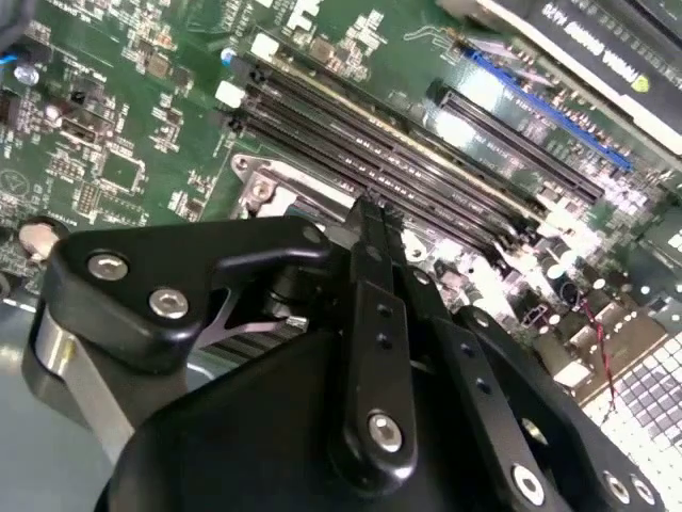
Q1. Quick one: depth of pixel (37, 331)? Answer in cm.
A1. 7.6 cm

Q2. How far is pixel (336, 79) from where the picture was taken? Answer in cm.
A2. 16.6 cm

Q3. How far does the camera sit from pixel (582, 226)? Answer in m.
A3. 0.208 m

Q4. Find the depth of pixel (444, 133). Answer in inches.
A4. 7.1 in

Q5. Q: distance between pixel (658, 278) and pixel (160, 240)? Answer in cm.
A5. 23.1 cm

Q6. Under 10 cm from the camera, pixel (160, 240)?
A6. yes

